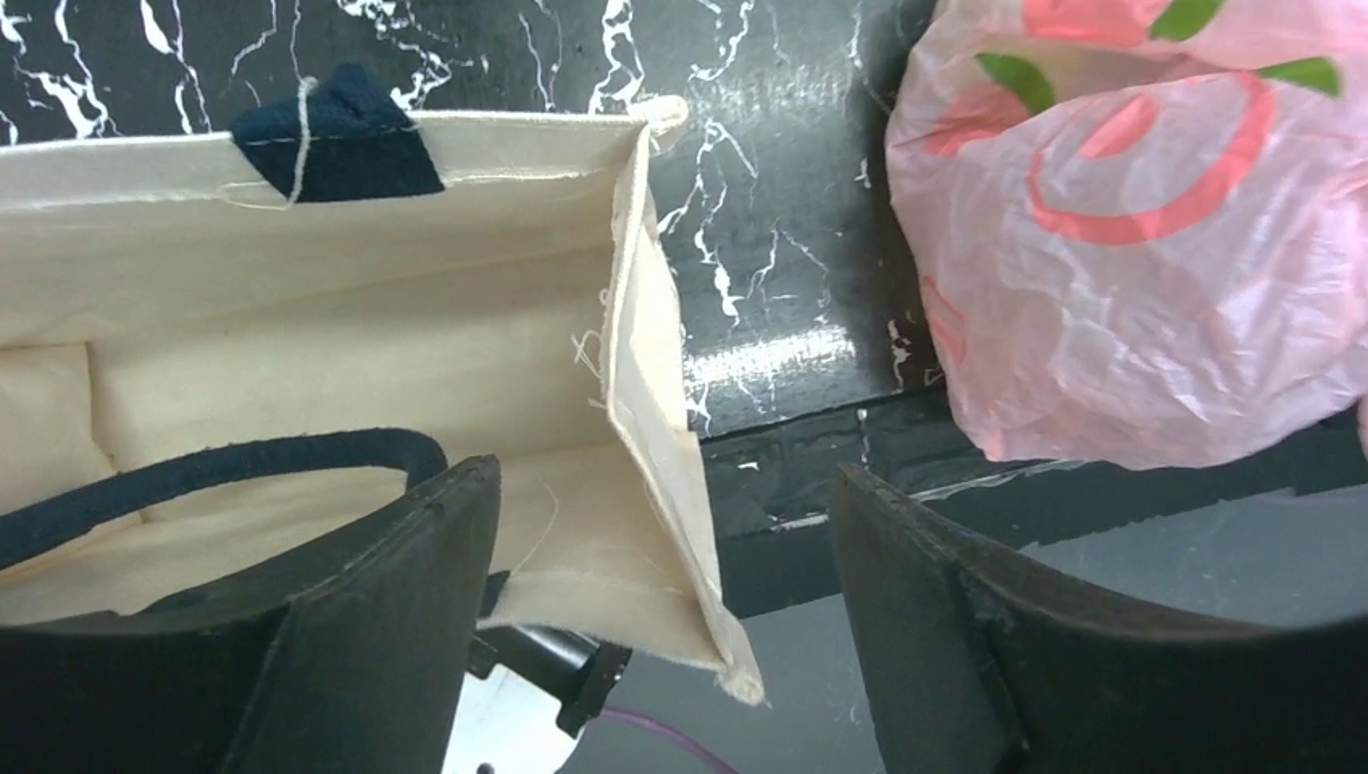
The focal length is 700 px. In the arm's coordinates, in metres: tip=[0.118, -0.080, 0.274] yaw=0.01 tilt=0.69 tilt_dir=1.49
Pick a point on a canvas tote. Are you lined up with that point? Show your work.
Canvas tote: pixel (225, 315)
Spot straight below the gripper: (632, 338)
Offset right in the picture ≈ -0.228 m
Offset up in the picture ≈ 0.013 m
Picture right, in the arm's axes = (cos(yaw), sin(yaw)) = (cos(0.01), sin(0.01)) = (1.000, 0.010)
Picture up, in the arm's axes = (-sin(yaw), cos(yaw)) = (-0.010, 1.000)
Move = offset right * picture right + offset up * picture up = -0.228 * (1.000, 0.010) + 0.013 * (-0.010, 1.000) = (-0.228, 0.011) m
New position = tip + move = (0.118, -0.080) + (-0.228, 0.011) = (-0.110, -0.069) m
Distance to move = sqrt((-0.228)^2 + 0.011^2) = 0.228 m
Lined up (within 0.02 m)? 0.228 >= 0.02, so no
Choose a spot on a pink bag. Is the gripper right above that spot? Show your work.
Pink bag: pixel (1128, 136)
Spot straight below the gripper: (632, 338)
Offset right in the picture ≈ 0.172 m
Offset up in the picture ≈ 0.090 m
Picture right, in the arm's axes = (cos(yaw), sin(yaw)) = (cos(0.01), sin(0.01)) = (1.000, 0.010)
Picture up, in the arm's axes = (-sin(yaw), cos(yaw)) = (-0.010, 1.000)
Move = offset right * picture right + offset up * picture up = 0.172 * (1.000, 0.010) + 0.090 * (-0.010, 1.000) = (0.171, 0.092) m
New position = tip + move = (0.118, -0.080) + (0.171, 0.092) = (0.289, 0.012) m
Distance to move = sqrt(0.171^2 + 0.092^2) = 0.194 m
Lined up (within 0.02 m)? 0.194 >= 0.02, so no
